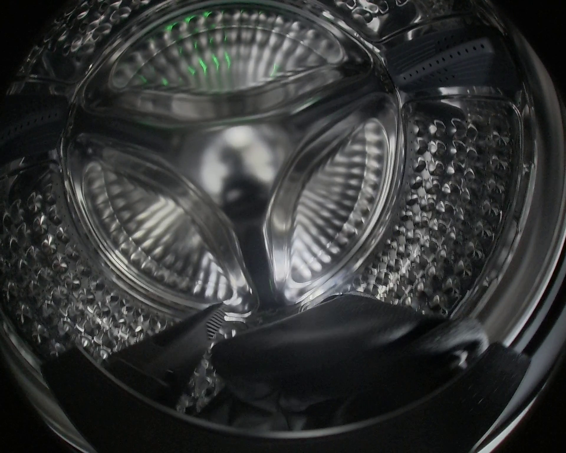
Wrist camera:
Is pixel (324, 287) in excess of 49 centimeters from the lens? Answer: No.
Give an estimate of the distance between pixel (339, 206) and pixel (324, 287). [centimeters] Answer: 15.1 centimeters.
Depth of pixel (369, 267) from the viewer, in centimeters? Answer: 23.5 centimeters.
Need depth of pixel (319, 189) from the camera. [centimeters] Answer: 19.8 centimeters.
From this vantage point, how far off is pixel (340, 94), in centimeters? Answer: 14.5 centimeters.
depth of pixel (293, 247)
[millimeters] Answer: 226 millimeters.
